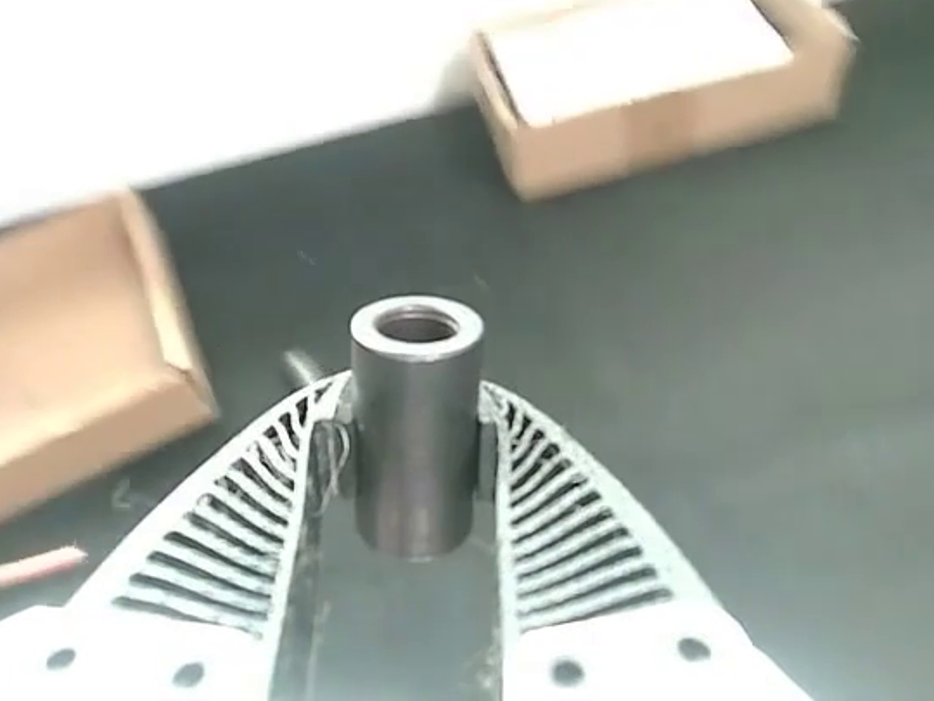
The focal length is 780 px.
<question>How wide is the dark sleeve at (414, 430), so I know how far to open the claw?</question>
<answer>1.9 cm</answer>
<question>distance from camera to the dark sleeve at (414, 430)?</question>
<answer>11.6 cm</answer>
